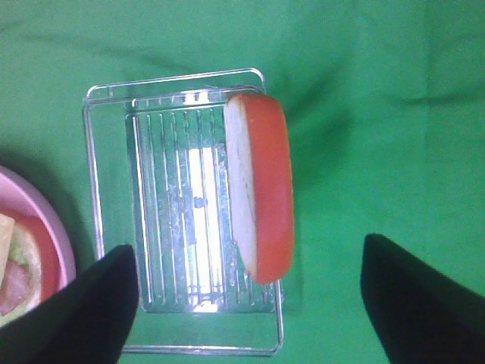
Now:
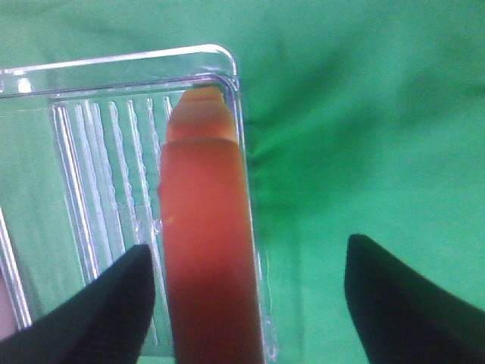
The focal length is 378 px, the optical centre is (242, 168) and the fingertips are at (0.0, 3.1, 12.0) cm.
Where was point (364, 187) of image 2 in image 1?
[342, 168]
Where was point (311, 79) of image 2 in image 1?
[307, 96]
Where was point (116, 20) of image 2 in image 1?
[178, 59]
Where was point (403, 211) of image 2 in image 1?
[368, 185]
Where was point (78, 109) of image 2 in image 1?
[147, 118]
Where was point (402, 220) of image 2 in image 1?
[369, 191]
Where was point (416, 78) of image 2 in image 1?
[372, 95]
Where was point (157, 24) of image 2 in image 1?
[208, 60]
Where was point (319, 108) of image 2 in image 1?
[312, 115]
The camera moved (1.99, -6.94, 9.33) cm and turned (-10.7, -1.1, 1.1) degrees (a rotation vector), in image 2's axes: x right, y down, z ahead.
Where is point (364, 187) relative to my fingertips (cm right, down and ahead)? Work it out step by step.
Same point in image 1: (342, 168)
Lens distortion: small
Corrected for the turn = (342, 168) rotated by (10.7, 1.1, -1.1) degrees = (351, 94)
Parallax in y = 94 - 187 = -93 px
Pixels from centre = 94 - 168 = -74 px
Depth = (focal length * move down - pixels from centre * move ahead) / parallax = (378 * (-6.94) - (-74) * 9.33) / (-93) = (-2623.32 - (-690.42)) / (-93) = -1932.9 / (-93) = 20.8 cm
Right of the camera = (x - centre x) * depth / focal length = (364 - 242) * 20.8 / 378 = 6.7 cm
Down from the camera = (y - centre y) * depth / focal length = (187 - 168) * 20.8 / 378 = 1.0 cm
Offset = (right, down, depth) - fingertips = (6.7, 1.0, 20.8) - (0.0, 3.1, 12.0) = (6.7, -2.1, 8.8) cm
Would the fingertips close on that exact spot? no
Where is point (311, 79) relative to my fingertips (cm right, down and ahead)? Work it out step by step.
Same point in image 1: (307, 96)
Lens distortion: small
Corrected for the turn = (307, 96) rotated by (10.7, 1.1, -1.1) degrees = (316, 17)
Parallax in y = 17 - 79 = -62 px
Pixels from centre = 17 - 168 = -151 px
Depth = (focal length * move down - pixels from centre * move ahead) / parallax = (378 * (-6.94) - (-151) * 9.33) / (-62) = (-2623.32 - (-1408.83)) / (-62) = -1214.49 / (-62) = 19.6 cm
Right of the camera = (x - centre x) * depth / focal length = (311 - 242) * 19.6 / 378 = 3.6 cm
Down from the camera = (y - centre y) * depth / focal length = (79 - 168) * 19.6 / 378 = -4.6 cm
Offset = (right, down, depth) - fingertips = (3.6, -4.6, 19.6) - (0.0, 3.1, 12.0) = (3.6, -7.7, 7.6) cm
Would the fingertips close on that exact spot? no
